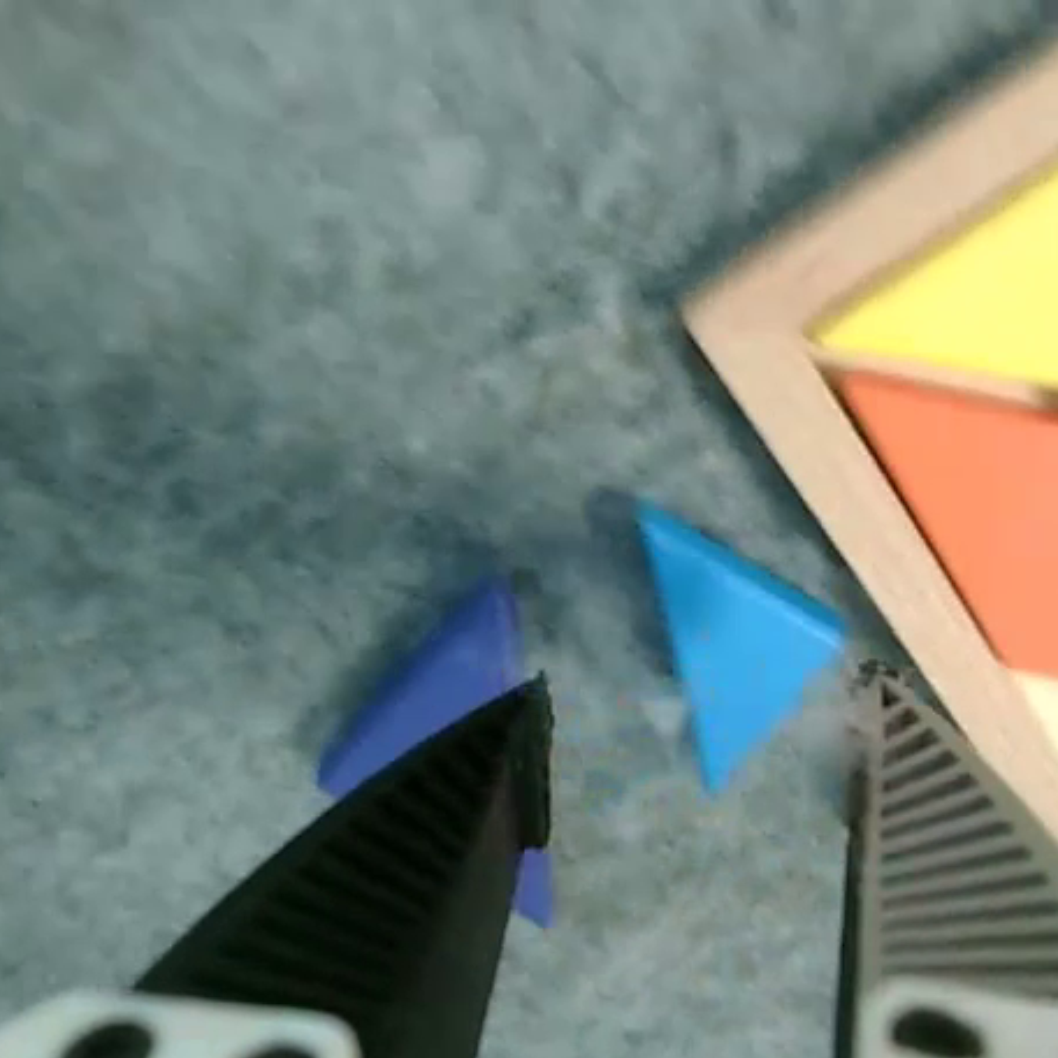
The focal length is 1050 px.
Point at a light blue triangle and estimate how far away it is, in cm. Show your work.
Position in the image: (752, 639)
Endpoints: (673, 649), (828, 611)
Span in the image = sqrt((828 - 673)^2 + (649 - 611)^2) = 160 px
True span: about 2.3 cm
Depth = focal length * true span / span in the image = 1050 * 2.3 / 160 = 15.1 cm
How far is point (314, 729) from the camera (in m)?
0.17
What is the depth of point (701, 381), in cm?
13.9
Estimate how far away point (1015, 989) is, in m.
0.08
